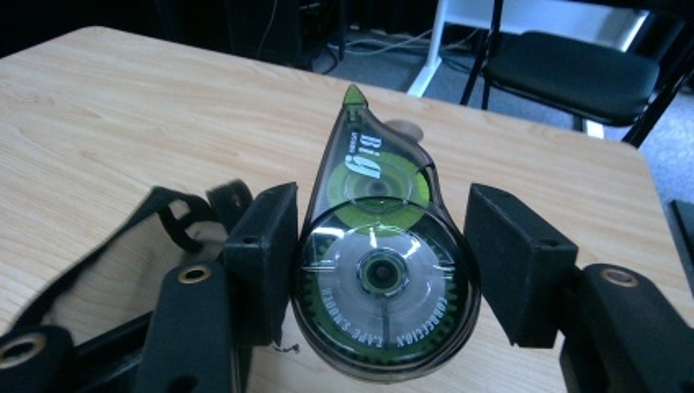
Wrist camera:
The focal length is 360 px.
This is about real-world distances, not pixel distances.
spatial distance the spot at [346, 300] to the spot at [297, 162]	28 cm.
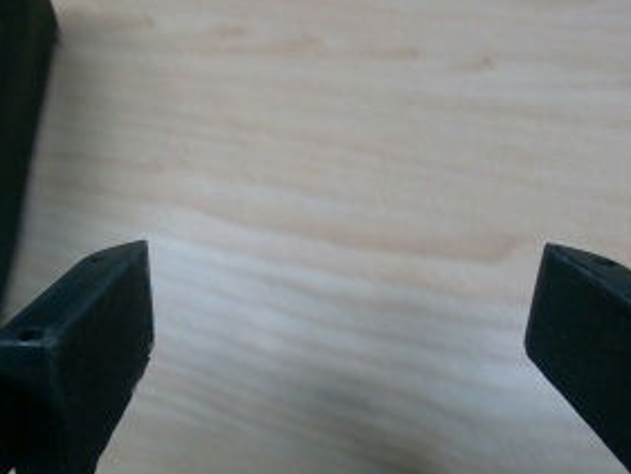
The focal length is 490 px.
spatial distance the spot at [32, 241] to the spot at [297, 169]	10 cm.
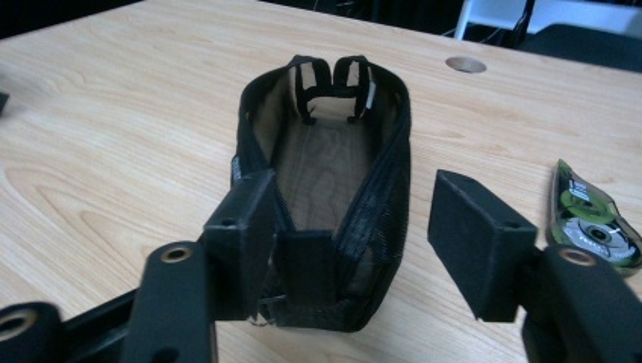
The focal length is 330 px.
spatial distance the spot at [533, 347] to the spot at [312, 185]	19 cm.
